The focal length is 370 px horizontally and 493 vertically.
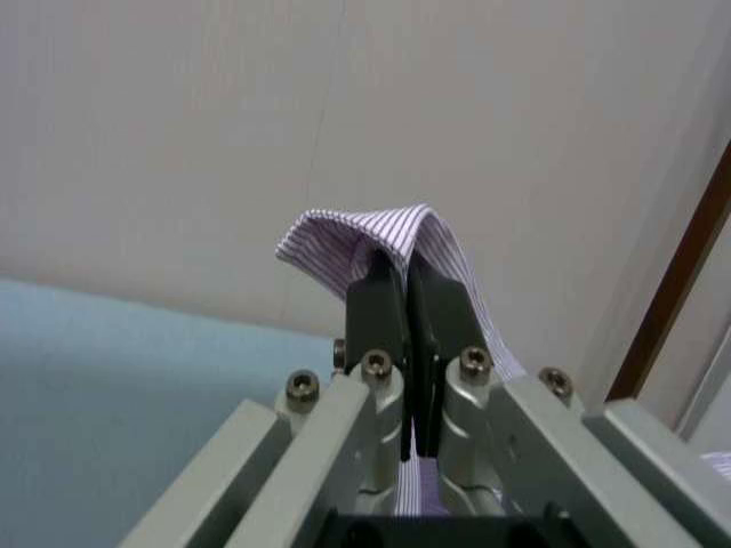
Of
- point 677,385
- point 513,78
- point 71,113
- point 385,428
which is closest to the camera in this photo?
point 385,428

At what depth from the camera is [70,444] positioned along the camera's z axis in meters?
0.458

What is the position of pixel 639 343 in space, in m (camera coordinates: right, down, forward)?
(0.577, 0.104, 0.763)

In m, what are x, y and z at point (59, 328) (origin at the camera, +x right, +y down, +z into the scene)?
(-0.390, 0.050, 0.472)

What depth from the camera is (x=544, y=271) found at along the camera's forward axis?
0.765 m

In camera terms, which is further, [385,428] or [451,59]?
[451,59]

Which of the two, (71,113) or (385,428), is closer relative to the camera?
(385,428)

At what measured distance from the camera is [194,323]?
1.842 ft

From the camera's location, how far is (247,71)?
51.0 centimetres

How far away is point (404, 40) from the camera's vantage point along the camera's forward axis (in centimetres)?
55.4

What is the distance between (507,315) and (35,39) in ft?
2.685

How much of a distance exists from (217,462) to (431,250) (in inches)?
3.64

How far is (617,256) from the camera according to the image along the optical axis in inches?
31.98

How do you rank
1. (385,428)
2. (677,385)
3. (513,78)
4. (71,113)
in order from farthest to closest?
(677,385) → (513,78) → (71,113) → (385,428)

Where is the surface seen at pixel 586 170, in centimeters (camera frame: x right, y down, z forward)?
(43.9, -15.6, 71.8)

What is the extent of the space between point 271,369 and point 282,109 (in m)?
0.288

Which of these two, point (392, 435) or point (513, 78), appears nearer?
point (392, 435)

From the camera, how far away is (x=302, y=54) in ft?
1.714

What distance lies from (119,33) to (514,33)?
0.573 meters

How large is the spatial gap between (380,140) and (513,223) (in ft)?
0.976

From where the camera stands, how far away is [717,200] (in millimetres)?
671

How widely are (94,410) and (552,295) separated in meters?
0.822

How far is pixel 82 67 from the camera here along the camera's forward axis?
0.458 metres
